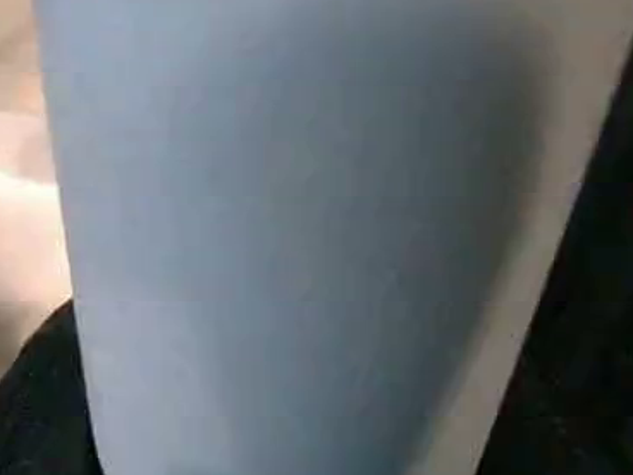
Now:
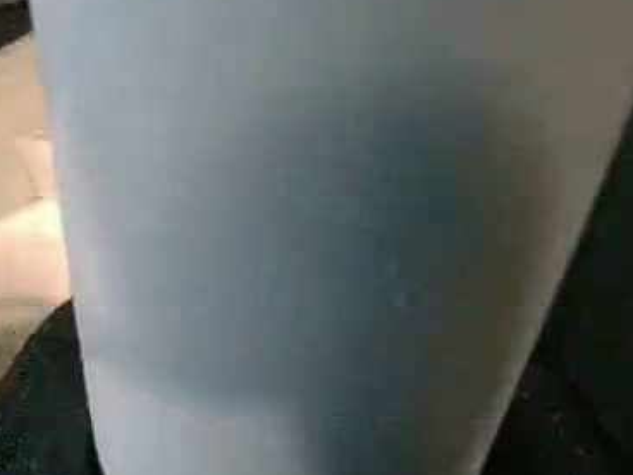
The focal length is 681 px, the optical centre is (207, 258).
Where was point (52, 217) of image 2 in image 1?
out of view
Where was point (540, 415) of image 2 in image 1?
on the gripper
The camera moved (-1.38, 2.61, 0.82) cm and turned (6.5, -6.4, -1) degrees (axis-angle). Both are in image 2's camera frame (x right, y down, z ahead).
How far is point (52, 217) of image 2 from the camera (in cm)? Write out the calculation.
In image 1: out of view, so can't triangulate
Estimated depth ≈ 36.2 cm
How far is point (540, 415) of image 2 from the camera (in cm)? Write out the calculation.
In image 1: it moves with the camera, so can't triangulate
Estimated depth ≈ 7.3 cm
